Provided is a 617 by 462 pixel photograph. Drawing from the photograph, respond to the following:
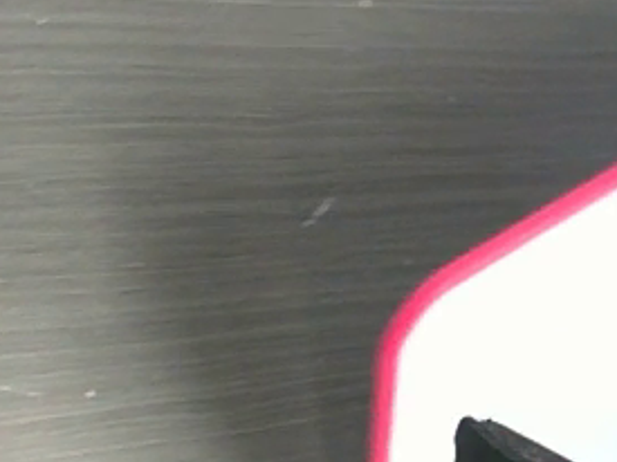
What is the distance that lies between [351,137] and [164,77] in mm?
111

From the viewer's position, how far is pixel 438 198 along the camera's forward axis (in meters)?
0.572

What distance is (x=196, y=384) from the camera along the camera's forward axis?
492 mm

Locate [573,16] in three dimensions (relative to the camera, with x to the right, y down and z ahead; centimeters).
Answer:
(15.9, -13.0, 63.2)

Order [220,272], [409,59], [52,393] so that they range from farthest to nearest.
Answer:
[409,59]
[220,272]
[52,393]

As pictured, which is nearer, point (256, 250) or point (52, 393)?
point (52, 393)

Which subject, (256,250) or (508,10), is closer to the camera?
(256,250)

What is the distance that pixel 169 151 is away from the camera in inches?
19.74

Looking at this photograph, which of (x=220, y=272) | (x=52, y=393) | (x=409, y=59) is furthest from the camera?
(x=409, y=59)

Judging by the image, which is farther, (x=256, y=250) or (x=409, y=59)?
(x=409, y=59)

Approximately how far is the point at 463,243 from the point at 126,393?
21.8 centimetres

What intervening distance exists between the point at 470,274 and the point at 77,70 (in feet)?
0.880

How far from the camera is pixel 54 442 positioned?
1.494 feet

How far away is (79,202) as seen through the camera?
0.476m

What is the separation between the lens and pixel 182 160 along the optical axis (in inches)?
19.85

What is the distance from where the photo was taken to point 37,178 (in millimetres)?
469

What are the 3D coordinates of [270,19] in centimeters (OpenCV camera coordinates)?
(-2.3, -11.4, 53.8)

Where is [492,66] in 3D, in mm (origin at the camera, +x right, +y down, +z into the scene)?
(105, -96, 601)

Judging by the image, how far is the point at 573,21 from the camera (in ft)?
2.070

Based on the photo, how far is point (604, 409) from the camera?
1.478ft

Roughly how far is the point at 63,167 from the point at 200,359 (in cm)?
12.0

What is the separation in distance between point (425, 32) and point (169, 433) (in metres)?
0.274

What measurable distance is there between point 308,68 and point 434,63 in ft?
0.265
